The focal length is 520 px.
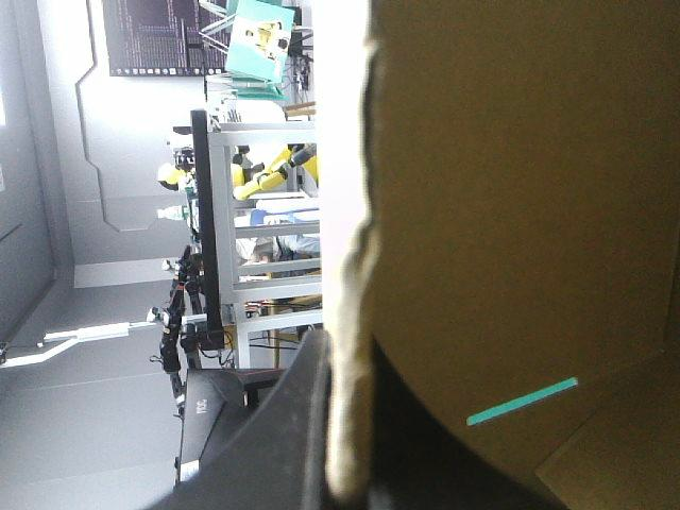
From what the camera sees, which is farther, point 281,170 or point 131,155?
point 131,155

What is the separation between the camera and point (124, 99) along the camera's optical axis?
16.524ft

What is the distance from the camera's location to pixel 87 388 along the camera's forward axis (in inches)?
145.81

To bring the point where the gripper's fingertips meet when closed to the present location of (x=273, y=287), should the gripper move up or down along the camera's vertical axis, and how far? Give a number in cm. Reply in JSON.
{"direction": "down", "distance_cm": 18.6}

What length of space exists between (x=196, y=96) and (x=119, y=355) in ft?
8.402

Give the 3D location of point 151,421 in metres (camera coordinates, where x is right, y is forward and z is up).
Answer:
(-1.205, 3.462, -1.258)

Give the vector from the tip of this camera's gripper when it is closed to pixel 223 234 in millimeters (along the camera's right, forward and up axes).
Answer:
(-393, 1714, 13)

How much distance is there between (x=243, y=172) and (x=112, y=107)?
2313 mm

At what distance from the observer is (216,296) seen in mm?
1853

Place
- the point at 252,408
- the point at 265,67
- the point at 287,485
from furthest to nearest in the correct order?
the point at 265,67 → the point at 252,408 → the point at 287,485

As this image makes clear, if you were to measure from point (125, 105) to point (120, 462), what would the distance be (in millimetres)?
3264

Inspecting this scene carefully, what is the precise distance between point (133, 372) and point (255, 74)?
7.613 feet

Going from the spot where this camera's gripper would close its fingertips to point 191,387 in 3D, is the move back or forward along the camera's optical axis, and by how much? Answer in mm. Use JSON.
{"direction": "forward", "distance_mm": 1465}

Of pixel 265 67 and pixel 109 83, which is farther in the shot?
pixel 109 83

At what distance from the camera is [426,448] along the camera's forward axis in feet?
0.233

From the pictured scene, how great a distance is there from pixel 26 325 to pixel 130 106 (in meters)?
2.193

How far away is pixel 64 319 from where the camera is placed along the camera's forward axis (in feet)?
15.818

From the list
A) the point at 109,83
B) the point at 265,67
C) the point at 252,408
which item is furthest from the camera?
the point at 109,83

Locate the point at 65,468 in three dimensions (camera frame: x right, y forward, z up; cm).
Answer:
(-159.7, 313.5, -141.4)

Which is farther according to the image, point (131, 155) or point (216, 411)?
point (131, 155)

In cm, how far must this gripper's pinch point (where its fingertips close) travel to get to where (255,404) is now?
145.2

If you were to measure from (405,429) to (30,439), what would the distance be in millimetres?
3976

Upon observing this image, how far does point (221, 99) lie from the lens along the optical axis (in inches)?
133.50

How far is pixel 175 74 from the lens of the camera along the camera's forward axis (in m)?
5.093

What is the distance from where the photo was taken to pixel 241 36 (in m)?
3.043

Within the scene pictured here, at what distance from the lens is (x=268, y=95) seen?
3394 mm

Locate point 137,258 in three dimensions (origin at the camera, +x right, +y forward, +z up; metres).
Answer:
(-2.025, 5.394, -0.304)
